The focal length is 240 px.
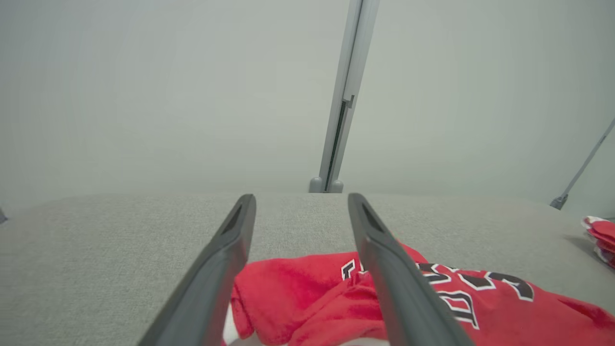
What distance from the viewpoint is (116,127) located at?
60.3 cm

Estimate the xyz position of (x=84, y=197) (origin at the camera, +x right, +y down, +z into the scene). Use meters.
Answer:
(-0.363, 0.022, 0.373)

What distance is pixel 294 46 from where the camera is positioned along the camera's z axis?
577mm

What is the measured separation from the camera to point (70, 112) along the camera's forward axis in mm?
566

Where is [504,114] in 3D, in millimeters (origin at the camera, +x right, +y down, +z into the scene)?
(630, -221, 730)

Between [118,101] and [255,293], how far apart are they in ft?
2.163

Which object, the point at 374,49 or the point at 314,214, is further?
the point at 374,49

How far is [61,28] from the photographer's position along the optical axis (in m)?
0.480

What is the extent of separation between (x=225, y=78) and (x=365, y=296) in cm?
59.4

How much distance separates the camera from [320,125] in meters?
0.687

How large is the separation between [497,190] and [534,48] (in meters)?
0.492

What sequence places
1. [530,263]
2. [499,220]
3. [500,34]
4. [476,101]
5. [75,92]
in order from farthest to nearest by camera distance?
[476,101] → [500,34] → [75,92] → [499,220] → [530,263]

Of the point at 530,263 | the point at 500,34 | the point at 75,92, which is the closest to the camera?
the point at 530,263

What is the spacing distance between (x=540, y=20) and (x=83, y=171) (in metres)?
1.340

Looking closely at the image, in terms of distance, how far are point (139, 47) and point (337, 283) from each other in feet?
2.163

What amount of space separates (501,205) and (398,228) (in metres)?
0.324

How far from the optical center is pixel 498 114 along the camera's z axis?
728 millimetres

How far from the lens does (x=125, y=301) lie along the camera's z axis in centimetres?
21.3

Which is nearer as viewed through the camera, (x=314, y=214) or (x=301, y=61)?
(x=314, y=214)

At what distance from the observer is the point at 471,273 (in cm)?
20.4

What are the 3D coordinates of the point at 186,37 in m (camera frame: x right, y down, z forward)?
(-0.278, -0.338, 0.533)

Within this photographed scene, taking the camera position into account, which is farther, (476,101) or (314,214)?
(476,101)

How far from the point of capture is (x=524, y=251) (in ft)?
1.164
